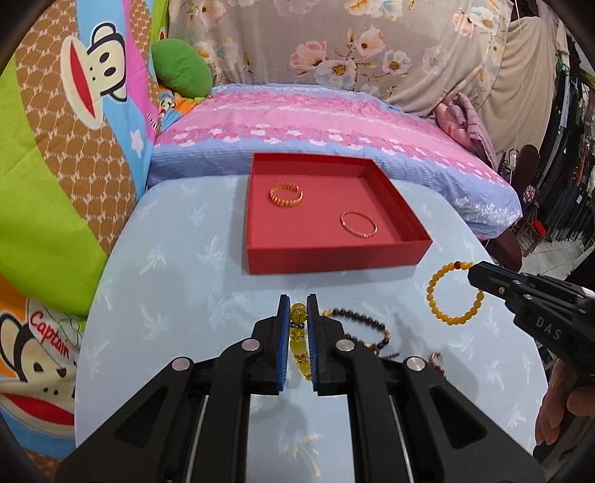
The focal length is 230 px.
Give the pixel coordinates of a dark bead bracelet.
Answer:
(359, 325)

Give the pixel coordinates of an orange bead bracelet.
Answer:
(455,294)

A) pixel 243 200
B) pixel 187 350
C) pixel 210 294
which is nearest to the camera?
pixel 187 350

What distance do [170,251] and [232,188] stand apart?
0.170 m

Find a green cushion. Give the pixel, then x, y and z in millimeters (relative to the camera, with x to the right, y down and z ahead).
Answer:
(182, 71), at (-425, -628, 590)

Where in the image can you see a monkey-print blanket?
(74, 149)

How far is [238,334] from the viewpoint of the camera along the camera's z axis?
217 millimetres

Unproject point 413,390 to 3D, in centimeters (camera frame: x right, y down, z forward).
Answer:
(3.3, 4.2, 4.9)

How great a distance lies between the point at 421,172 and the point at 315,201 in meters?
0.338

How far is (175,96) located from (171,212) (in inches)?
22.81

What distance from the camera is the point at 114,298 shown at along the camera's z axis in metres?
0.215

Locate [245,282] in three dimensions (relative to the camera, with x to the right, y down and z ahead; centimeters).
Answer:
(-6.1, 4.9, 26.3)

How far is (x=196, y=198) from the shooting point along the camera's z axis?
367 millimetres

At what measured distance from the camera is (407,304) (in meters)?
0.260

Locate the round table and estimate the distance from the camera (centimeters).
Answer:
(167, 297), 23.2 centimeters

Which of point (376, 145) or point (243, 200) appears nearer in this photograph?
point (243, 200)

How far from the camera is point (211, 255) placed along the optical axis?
285 millimetres

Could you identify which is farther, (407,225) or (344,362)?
(407,225)

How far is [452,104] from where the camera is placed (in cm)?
86.4

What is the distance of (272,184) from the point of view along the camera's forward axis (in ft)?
1.348

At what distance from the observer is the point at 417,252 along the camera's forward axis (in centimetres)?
28.3

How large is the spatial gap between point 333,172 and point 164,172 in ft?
1.231

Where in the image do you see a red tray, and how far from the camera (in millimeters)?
[334, 256], 262 millimeters
